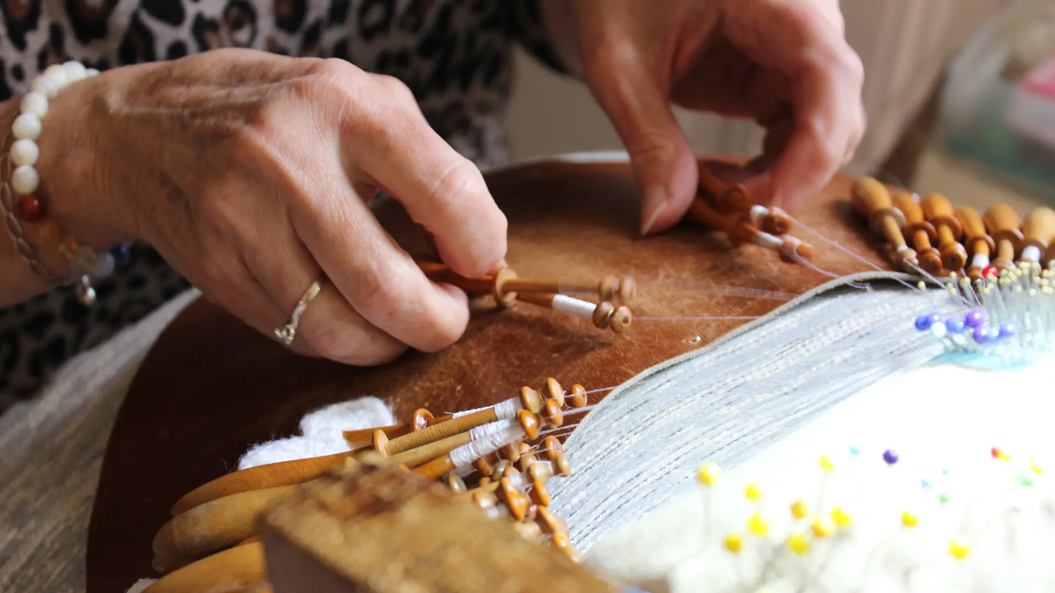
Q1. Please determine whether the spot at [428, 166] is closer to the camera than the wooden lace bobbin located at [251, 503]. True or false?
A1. False

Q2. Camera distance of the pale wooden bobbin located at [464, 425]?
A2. 239 millimetres

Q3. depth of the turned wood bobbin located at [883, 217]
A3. 342 millimetres

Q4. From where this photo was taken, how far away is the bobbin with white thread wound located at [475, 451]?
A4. 235 millimetres

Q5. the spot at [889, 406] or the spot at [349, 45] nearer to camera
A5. The spot at [889, 406]

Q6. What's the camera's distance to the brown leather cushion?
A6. 287 millimetres

